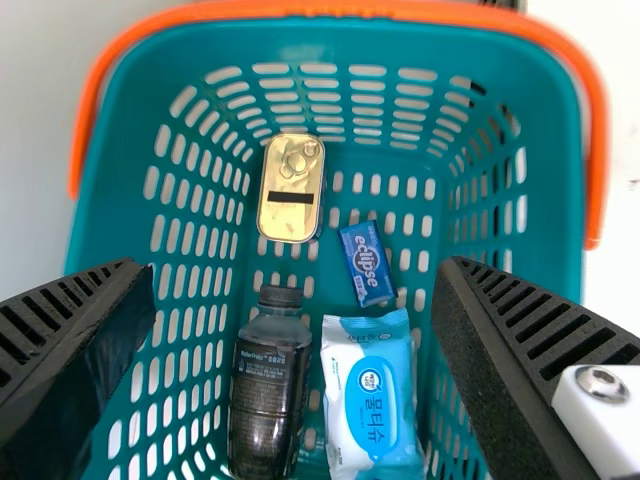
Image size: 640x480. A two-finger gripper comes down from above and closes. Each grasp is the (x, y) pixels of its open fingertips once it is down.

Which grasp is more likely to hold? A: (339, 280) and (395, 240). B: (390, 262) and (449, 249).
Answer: A

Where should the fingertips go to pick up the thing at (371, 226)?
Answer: [[337, 271], [397, 254]]

